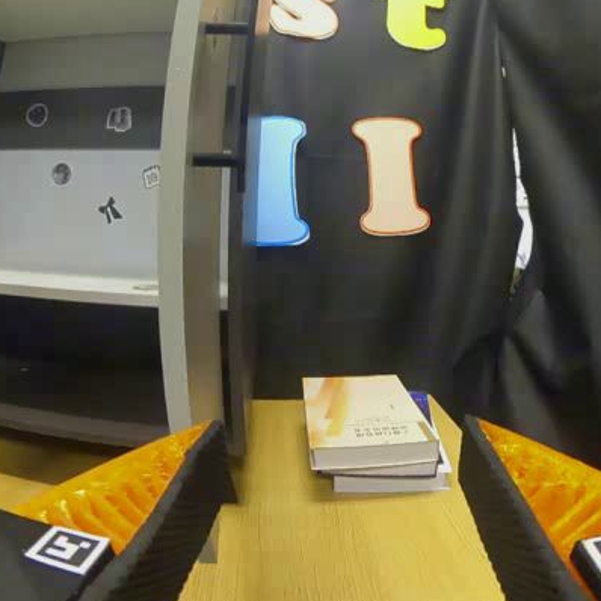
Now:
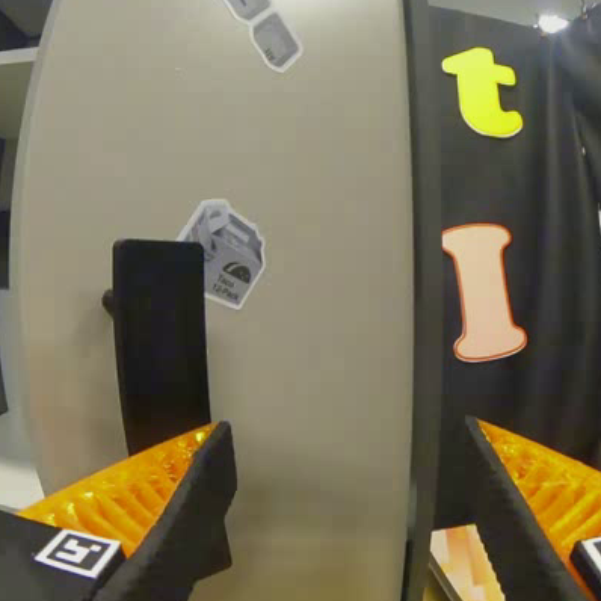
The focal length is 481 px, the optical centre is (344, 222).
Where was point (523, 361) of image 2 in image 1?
[430, 244]
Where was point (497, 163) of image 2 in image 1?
[416, 70]
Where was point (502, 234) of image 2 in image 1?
[412, 128]
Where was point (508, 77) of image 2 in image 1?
[437, 1]
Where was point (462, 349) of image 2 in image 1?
[368, 223]
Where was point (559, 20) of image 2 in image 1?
out of view
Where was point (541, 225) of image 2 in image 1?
[457, 125]
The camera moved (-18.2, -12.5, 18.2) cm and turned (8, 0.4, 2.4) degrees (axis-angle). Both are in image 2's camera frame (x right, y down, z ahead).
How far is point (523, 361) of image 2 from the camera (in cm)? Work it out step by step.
In image 1: (430, 244)
Lens distortion: too large to triangulate
Depth by eye ≈ 91.7 cm
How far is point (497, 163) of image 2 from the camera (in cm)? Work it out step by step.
In image 1: (416, 70)
Lens distortion: too large to triangulate
Depth by eye ≈ 100.7 cm
